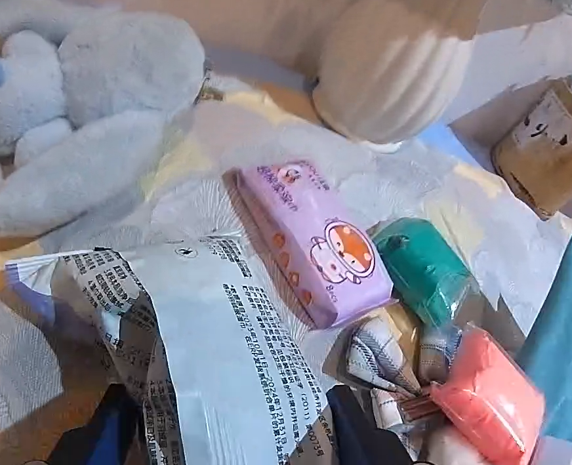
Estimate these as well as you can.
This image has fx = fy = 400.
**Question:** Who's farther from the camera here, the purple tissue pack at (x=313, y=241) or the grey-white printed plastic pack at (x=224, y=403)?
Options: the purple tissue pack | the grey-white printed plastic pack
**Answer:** the purple tissue pack

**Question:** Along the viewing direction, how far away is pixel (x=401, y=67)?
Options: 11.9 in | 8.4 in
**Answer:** 8.4 in

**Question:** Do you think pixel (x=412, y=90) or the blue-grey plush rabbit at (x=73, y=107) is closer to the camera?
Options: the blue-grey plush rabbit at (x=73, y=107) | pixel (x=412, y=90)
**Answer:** the blue-grey plush rabbit at (x=73, y=107)

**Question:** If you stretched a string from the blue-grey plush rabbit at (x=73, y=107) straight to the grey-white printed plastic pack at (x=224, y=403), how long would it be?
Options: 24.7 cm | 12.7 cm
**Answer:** 12.7 cm

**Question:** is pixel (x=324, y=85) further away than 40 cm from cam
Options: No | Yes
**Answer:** No

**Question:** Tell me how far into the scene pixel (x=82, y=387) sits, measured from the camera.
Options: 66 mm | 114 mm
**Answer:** 114 mm

